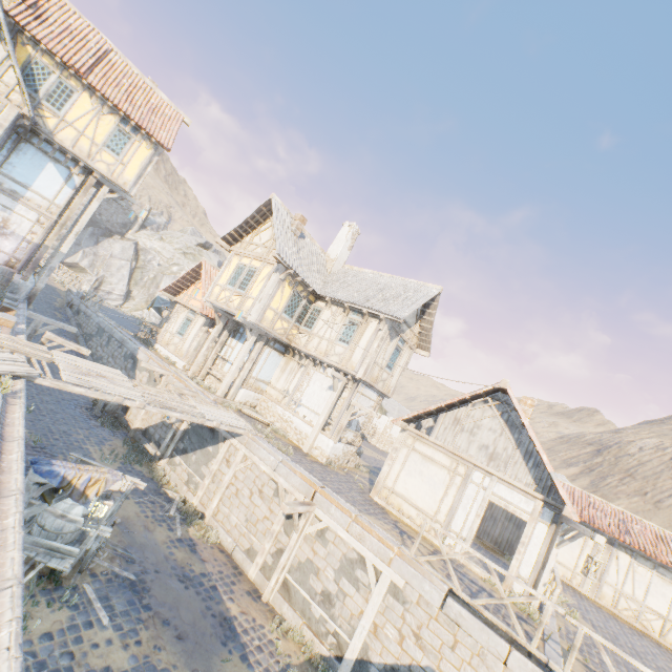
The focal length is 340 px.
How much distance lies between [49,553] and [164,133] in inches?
739

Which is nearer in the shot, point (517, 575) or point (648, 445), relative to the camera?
point (517, 575)

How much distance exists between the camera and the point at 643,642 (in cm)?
1292

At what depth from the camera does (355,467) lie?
56.0 ft

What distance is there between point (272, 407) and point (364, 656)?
34.5 ft

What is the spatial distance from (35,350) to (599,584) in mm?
24147

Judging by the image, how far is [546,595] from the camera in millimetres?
10781

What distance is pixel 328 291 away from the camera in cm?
1759

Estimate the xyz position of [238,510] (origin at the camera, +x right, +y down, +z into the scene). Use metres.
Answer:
(-3.36, 6.05, 11.63)

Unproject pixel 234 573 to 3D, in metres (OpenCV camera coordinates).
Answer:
(-3.09, 7.26, 10.25)

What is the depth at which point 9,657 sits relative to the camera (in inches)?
103

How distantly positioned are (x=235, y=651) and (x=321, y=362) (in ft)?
36.1

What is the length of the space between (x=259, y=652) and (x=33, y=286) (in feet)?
57.9

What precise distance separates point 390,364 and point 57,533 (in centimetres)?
1326

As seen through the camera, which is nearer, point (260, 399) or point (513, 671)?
point (513, 671)

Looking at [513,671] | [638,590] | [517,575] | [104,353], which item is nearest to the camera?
[513,671]

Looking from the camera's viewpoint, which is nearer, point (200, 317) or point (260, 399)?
point (260, 399)

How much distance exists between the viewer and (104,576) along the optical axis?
25.8ft

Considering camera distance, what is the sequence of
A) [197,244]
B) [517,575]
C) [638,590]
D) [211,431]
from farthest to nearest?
[197,244], [638,590], [211,431], [517,575]

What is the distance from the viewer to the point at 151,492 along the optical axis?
12.2 m

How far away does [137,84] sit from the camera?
1742cm

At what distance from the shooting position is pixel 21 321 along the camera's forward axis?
1188 centimetres

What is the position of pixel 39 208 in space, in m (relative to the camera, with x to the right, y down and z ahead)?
(-13.59, -5.85, 15.40)
